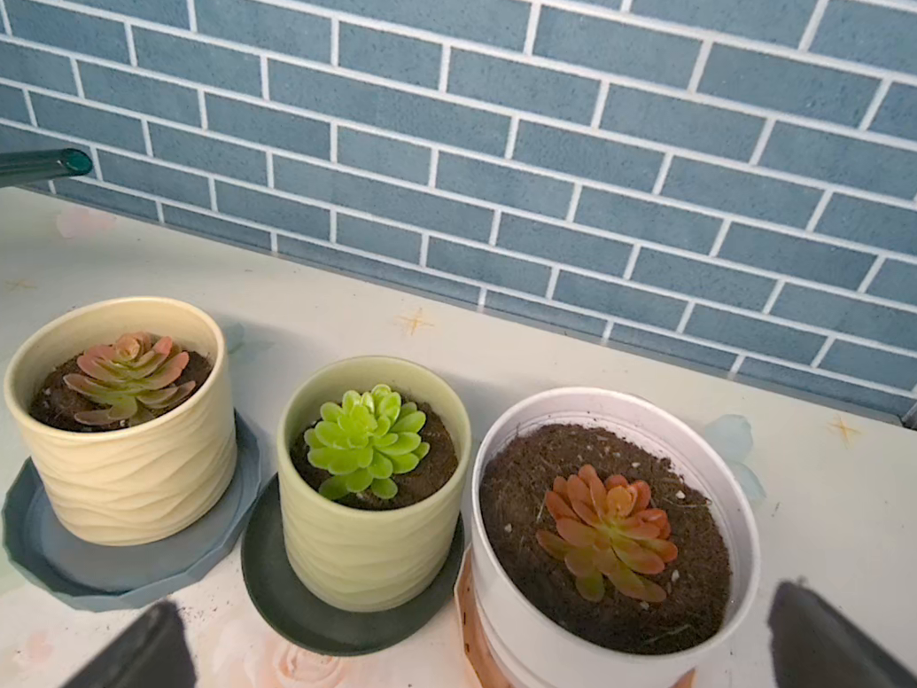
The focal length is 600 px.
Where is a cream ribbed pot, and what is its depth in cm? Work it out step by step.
Location: (135, 481)
Endpoints: (86, 307), (185, 526)
Size in pixels = sqrt((185 - 86)**2 + (526 - 307)**2) = 240 px
Actual size ~ 13.2 cm
Depth = focal length * actual size / size in pixels = 600 * 13.2 / 240 = 33.0 cm
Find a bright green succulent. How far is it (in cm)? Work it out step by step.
Location: (365, 444)
Endpoints: (307, 453), (418, 436)
Size in pixels = sqrt((418 - 307)**2 + (453 - 436)**2) = 112 px
Actual size ~ 5.9 cm
Depth = focal length * actual size / size in pixels = 600 * 5.9 / 112 = 31.6 cm
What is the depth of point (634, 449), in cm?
33.2
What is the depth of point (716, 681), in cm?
34.4
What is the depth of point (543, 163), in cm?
50.0
